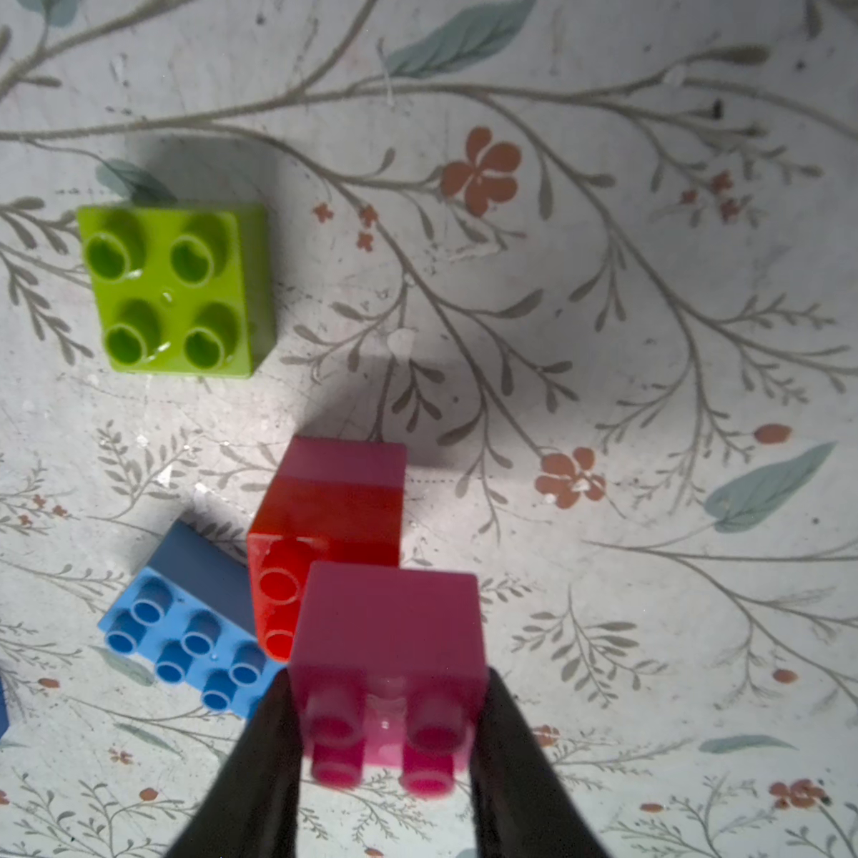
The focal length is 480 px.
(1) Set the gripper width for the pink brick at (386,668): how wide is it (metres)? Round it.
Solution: 0.03 metres
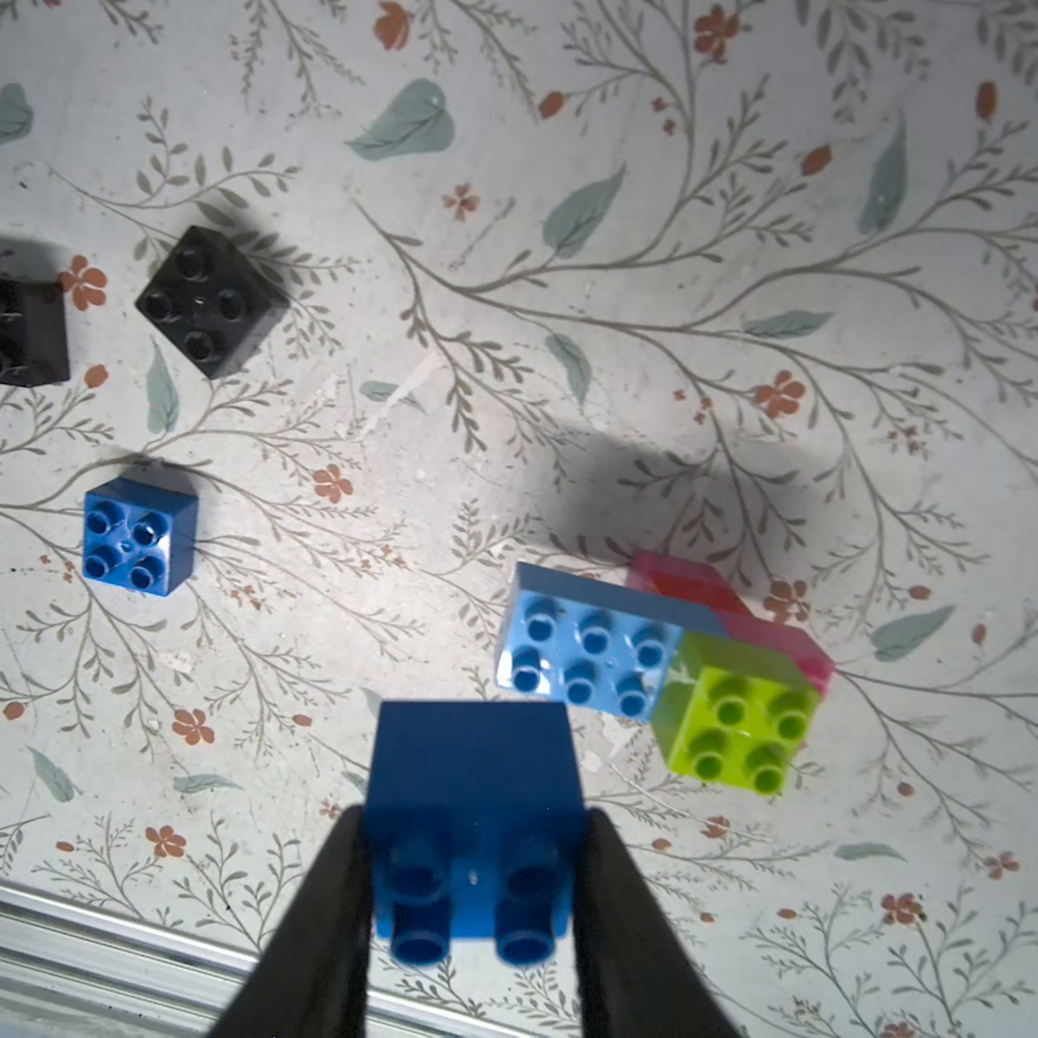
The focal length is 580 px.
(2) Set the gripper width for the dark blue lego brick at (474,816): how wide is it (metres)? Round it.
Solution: 0.03 metres
